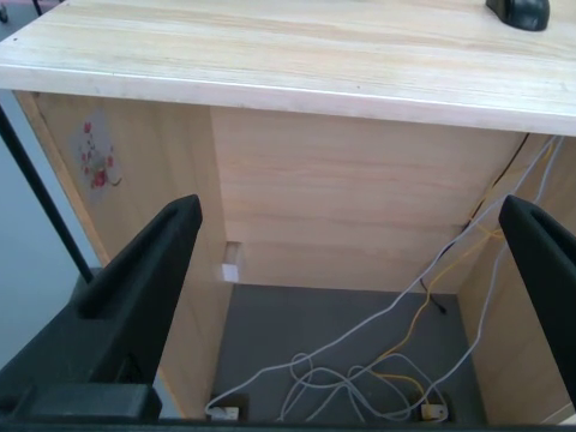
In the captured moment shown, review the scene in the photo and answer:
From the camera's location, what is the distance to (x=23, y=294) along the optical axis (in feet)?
3.798

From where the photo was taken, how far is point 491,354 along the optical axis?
1014mm

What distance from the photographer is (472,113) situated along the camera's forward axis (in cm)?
29.3

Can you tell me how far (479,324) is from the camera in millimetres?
1090

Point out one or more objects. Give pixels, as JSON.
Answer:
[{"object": "loose cables", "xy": [354, 372]}]

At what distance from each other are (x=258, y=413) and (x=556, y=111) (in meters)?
0.989

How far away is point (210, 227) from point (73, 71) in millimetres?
638

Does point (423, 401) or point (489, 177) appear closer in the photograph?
point (489, 177)

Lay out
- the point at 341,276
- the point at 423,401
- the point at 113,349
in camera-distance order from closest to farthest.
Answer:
1. the point at 113,349
2. the point at 423,401
3. the point at 341,276

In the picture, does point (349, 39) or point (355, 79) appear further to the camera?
point (349, 39)

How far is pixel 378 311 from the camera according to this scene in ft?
3.921

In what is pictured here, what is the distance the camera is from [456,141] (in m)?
0.844

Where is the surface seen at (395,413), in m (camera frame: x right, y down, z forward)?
(0.283, 0.522, 1.021)

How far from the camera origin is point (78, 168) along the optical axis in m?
0.434

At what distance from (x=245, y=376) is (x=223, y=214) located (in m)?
0.440

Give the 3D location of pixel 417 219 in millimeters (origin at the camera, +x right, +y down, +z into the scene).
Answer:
(338, 9, 1020)

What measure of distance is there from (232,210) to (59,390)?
976 mm

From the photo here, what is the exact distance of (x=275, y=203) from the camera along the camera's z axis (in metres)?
1.013
